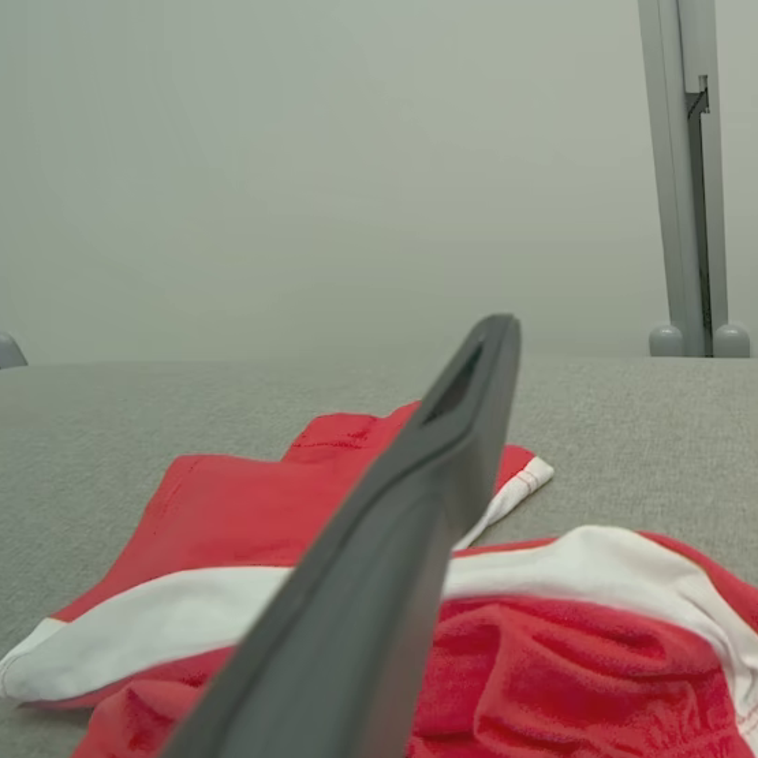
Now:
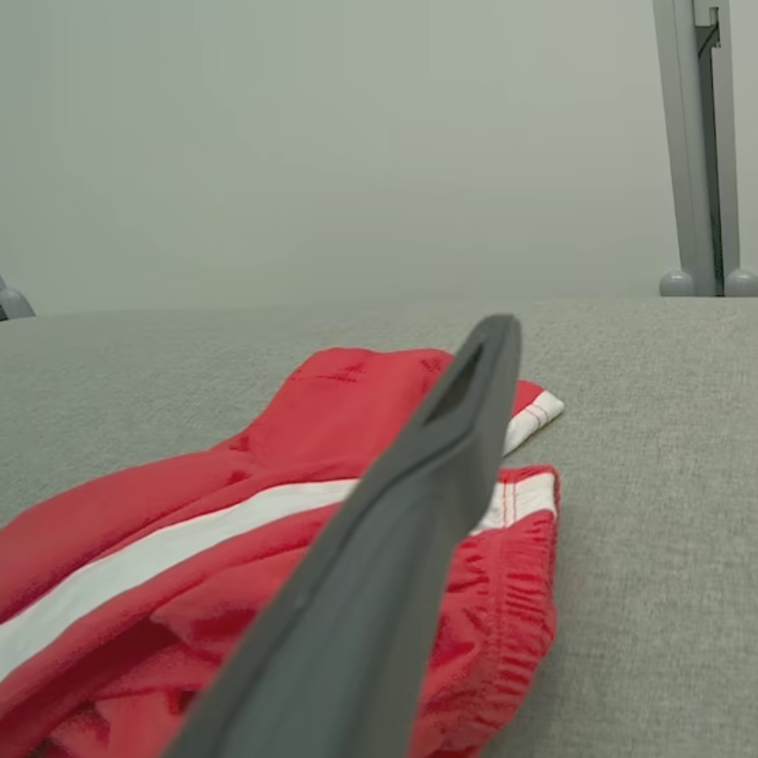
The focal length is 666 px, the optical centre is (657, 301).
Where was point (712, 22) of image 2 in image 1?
[701, 89]
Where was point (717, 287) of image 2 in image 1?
[706, 343]
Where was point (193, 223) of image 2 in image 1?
[188, 270]
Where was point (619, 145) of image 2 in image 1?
[611, 202]
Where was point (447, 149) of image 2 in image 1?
[443, 203]
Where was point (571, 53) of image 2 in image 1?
[565, 115]
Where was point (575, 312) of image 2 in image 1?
[566, 372]
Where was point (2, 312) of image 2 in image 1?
out of view
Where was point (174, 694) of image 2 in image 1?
out of view
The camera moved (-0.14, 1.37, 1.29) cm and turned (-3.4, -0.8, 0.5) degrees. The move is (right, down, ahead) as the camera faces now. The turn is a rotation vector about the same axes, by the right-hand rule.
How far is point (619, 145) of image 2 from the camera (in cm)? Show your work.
Match in image 1: (611, 202)
Lens distortion: small
Without the rotation = (611, 202) rotated by (3.4, 0.8, -0.5) degrees = (619, 162)
Shift in y = 162 - 145 = 17 px
Pixels from centre = 162 - 301 = -139 px
Depth = (focal length * move down - pixels from centre * move ahead) / shift = (666 * 1.37 - (-139) * 1.29) / 17 = (912.42 - (-179.31)) / 17 = 1091.73 / 17 = 64.2 cm
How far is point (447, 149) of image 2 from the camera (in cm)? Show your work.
Match in image 1: (443, 203)
Lens distortion: small
Without the rotation = (443, 203) rotated by (3.4, 0.8, -0.5) degrees = (450, 165)
Shift in y = 165 - 149 = 16 px
Pixels from centre = 165 - 301 = -136 px
Depth = (focal length * move down - pixels from centre * move ahead) / shift = (666 * 1.37 - (-136) * 1.29) / 16 = (912.42 - (-175.44)) / 16 = 1087.86 / 16 = 68.0 cm
